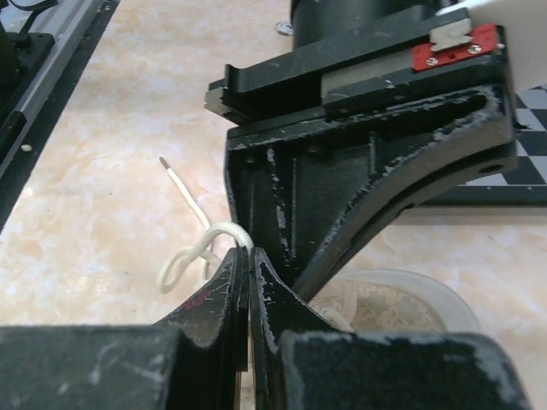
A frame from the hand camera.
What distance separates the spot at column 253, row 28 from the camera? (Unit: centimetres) 52.0
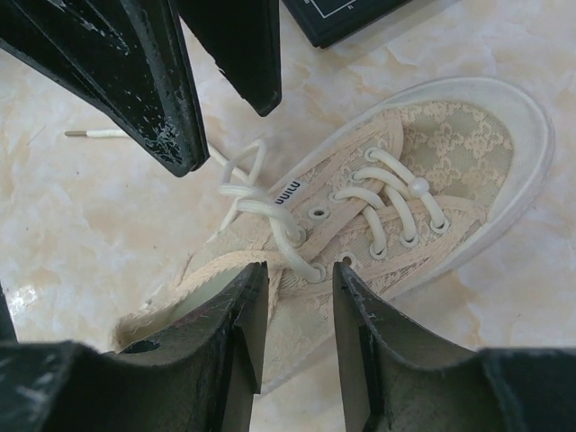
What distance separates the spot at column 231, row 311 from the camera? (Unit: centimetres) 9.5
